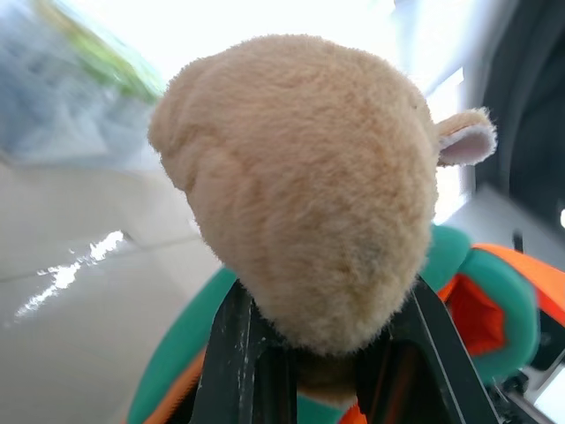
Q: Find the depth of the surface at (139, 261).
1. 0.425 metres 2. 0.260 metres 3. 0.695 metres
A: 1
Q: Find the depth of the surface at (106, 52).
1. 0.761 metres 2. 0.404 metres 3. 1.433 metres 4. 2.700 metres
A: 2
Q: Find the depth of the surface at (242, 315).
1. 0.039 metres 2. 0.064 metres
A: 2
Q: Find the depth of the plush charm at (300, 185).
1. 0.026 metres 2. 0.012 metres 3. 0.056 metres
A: 3
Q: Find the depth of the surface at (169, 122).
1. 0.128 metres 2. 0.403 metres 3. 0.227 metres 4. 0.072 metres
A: 4
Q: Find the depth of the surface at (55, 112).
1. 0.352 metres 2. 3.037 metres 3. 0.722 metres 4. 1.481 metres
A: 1
